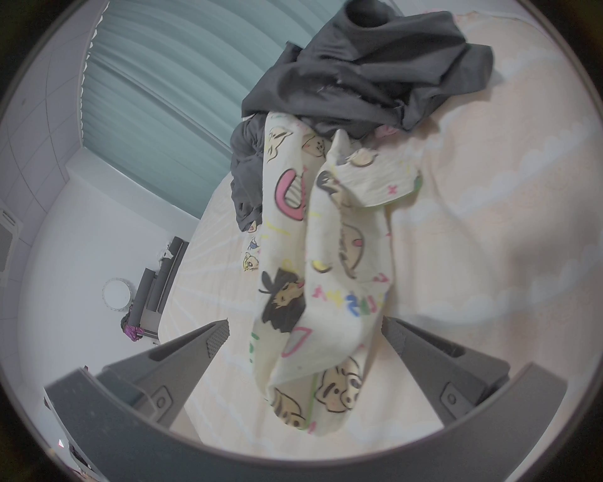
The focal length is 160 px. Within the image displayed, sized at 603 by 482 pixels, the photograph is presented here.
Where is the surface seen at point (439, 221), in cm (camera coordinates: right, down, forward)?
(10.3, -1.5, 9.7)

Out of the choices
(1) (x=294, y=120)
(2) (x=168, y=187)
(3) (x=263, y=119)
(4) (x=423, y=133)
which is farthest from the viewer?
(2) (x=168, y=187)

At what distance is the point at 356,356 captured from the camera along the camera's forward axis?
9.1 cm

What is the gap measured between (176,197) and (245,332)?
110.60 inches

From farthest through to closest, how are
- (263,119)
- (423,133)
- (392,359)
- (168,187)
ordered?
(168,187)
(263,119)
(423,133)
(392,359)

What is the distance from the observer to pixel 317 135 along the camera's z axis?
16.2cm

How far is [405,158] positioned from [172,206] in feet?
10.247

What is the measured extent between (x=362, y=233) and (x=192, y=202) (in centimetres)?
280.6

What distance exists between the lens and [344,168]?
0.113 m

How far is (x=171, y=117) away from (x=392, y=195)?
1.997 metres

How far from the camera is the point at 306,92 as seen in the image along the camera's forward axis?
0.465ft

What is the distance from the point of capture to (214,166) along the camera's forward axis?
1620 mm

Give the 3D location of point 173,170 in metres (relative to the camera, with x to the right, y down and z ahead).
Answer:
(-1.647, -0.909, 1.657)

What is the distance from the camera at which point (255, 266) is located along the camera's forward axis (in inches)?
9.74

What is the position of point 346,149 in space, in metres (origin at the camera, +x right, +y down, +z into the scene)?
(0.045, -0.090, 0.144)

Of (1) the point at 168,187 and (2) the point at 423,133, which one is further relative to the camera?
(1) the point at 168,187

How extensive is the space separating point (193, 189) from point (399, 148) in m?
2.517

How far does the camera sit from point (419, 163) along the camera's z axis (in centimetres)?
12.5

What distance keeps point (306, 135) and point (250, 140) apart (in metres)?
0.124

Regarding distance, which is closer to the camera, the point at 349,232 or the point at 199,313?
the point at 349,232

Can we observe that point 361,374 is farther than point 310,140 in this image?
No

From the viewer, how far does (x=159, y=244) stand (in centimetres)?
213.8

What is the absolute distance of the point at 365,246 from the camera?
0.108 metres
